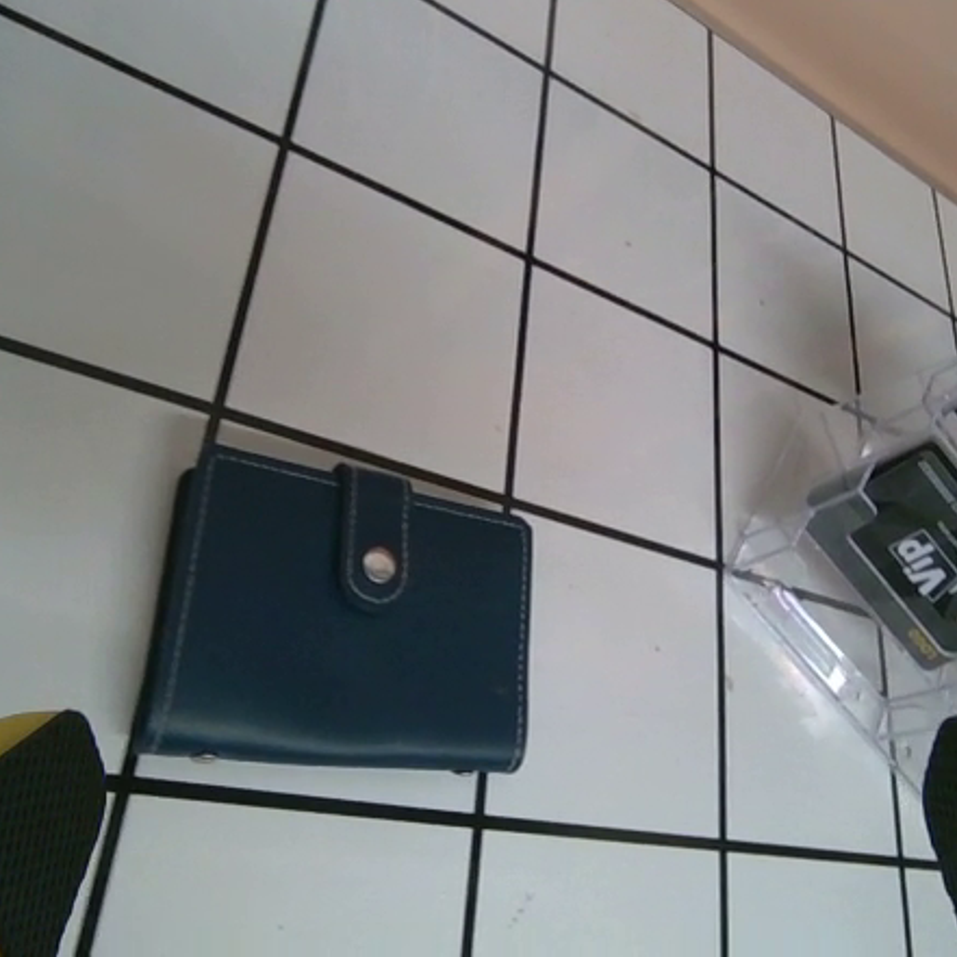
In the camera image, which side of the black card at column 929, row 567, left or right, is the one nearer the gripper?
=> left
Which side of the frame, right or left, would you cut away to lose the black card at column 929, row 567 while keeping the white tiles at column 29, row 198?
=> right
To fix the centring error on the white tiles at column 29, row 198, should the camera be rotated right or left?
=> left
